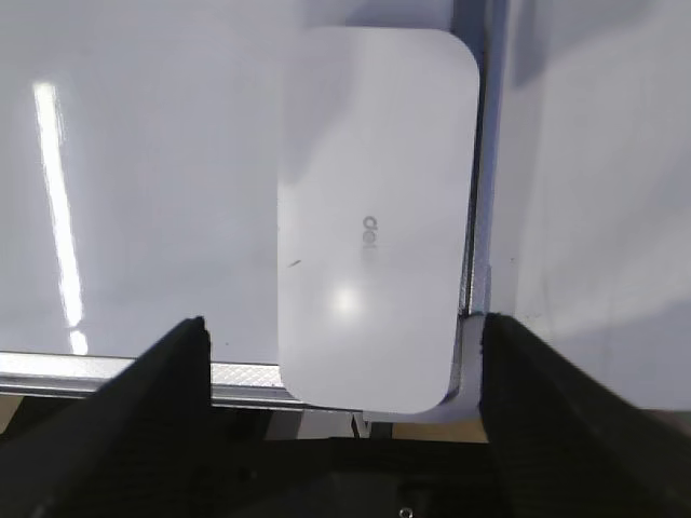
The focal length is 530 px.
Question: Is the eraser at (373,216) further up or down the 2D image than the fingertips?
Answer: up

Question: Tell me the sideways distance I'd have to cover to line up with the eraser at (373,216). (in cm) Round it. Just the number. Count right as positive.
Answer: +1

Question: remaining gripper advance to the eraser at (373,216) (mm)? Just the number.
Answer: 57

